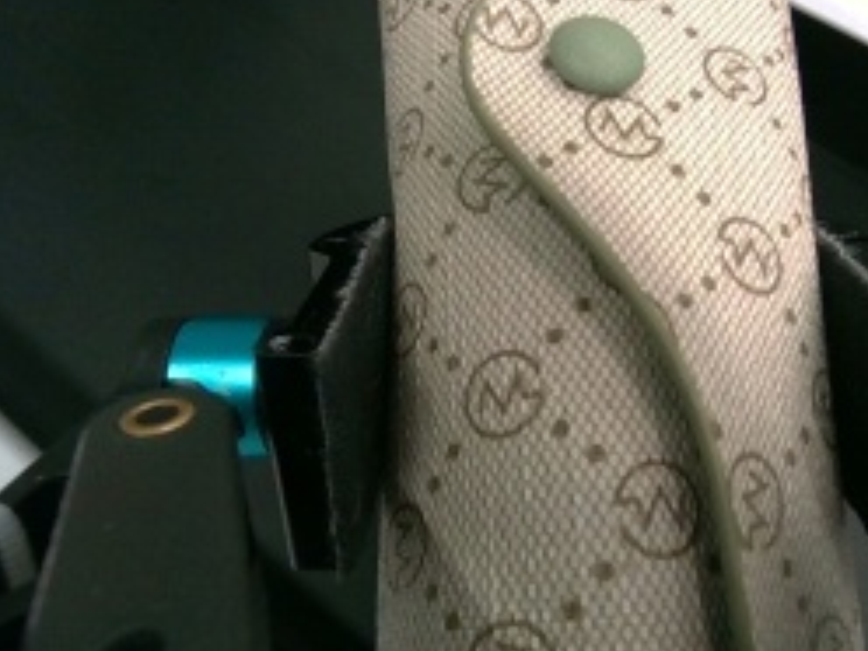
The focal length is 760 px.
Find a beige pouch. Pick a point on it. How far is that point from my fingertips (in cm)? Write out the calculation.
Where the fingertips would meet: pixel (590, 376), depth ≈ 11.2 cm
Beige pouch: pixel (621, 582), depth ≈ 7.4 cm
Ahead = object depth - fingertip depth = 7.4 - 11.2 = -3.8 cm
Right of the fingertips ≈ 0.0 cm
Down from the fingertips ≈ 1.7 cm
Straight-line distance = √(ahead² + right² + down²) = √((-3.8)² + 0.0² + 1.7²) = 4.2 cm
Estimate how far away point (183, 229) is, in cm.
15.5
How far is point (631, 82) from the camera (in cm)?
8.6
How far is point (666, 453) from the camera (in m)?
0.077
